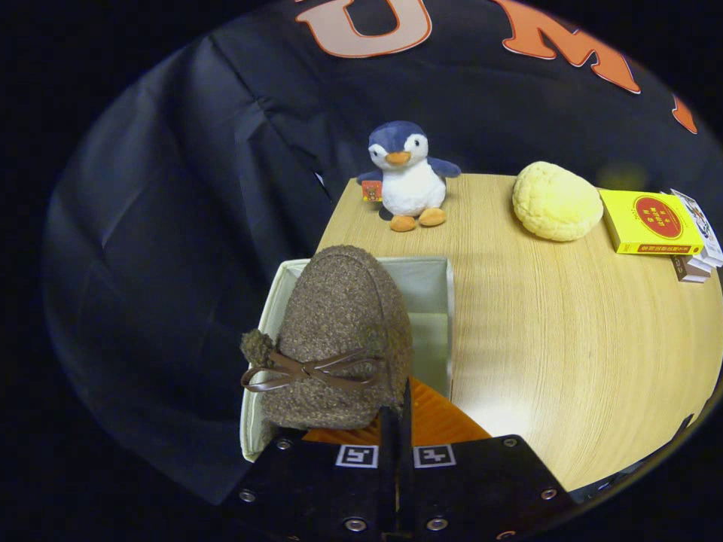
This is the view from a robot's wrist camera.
(1) is point (210, 369) closer than 0.3 m to the camera
Answer yes or no.
Solution: no
(2) Are the camera and point (440, 339) more than 0.22 m apart? Answer yes or no.
Solution: yes
(3) From where the camera stands, is the yellow bun-shaped plush at (556, 202) or point (251, 443) closer?
Solution: point (251, 443)
(4) How far is the wooden table at (587, 354) from where the picture was taken? I need it in m. Number only.
Solution: 0.233
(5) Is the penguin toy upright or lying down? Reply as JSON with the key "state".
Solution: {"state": "upright"}
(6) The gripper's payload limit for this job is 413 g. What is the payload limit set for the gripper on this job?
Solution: 413 g
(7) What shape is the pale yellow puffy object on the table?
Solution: It is a rounded, lumpy shape, like a bun.
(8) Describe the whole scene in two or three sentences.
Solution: A black gripper is at a brown fuzzy item with a bow, which is over a pale fabric bin beside a light wooden table. On the table are a penguin plush, a pale yellow puffy object, a yellow box and some other items at the right edge. Dark cloth with large letters hangs behind.
